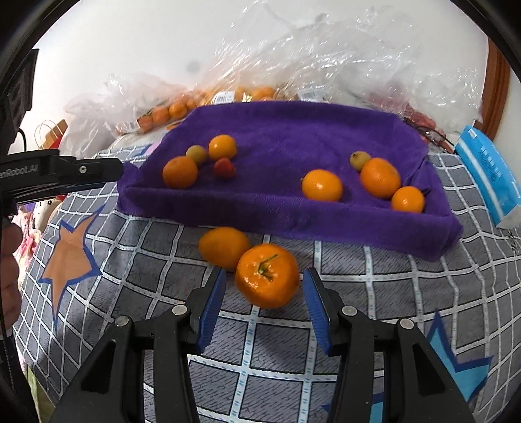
[request] Any idea how wide the smooth orange at [266, 275] is (cm)?
[reply] 3.8 cm.
[request] Estimate the distance between the camera and the dull yellow-brown round fruit at [198, 153]. Use cm.
[reply] 22.2 cm.
[request] How far apart are the dull yellow-brown round fruit at [198, 153] and the smooth orange at [266, 275] in real space, point to point (cm)?
[reply] 17.7 cm.
